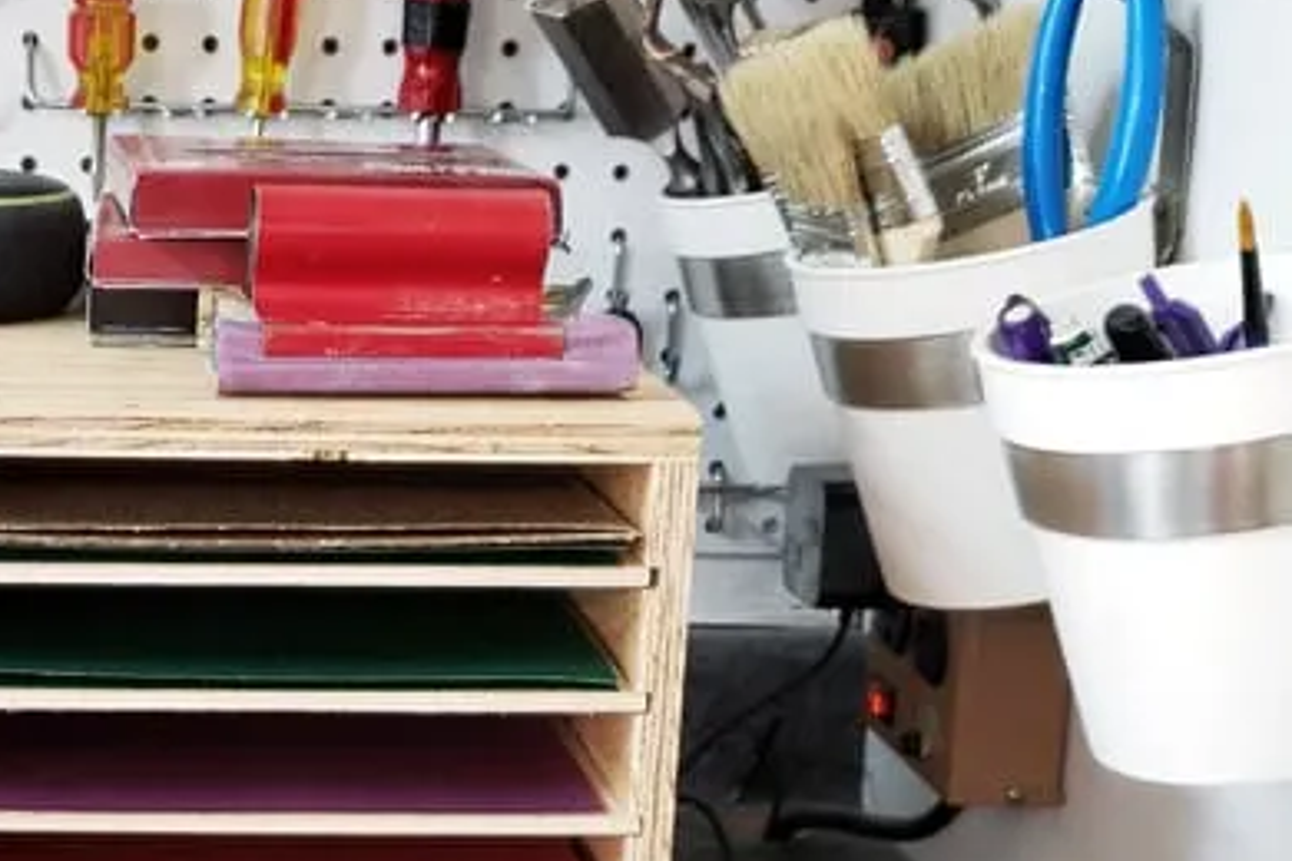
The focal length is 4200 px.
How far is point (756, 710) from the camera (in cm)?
182.2
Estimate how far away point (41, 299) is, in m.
1.462
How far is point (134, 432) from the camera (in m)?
1.314
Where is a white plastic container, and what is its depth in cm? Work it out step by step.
Location: (942, 405)
Edges: (912, 601), (969, 259)
Span in pixels = sqrt((969 - 912)^2 + (601 - 259)^2) = 347 px
True span: about 12.0 cm
Distance = focal length * true span / span in pixels = 4200 * 12.0 / 347 = 145.2 cm
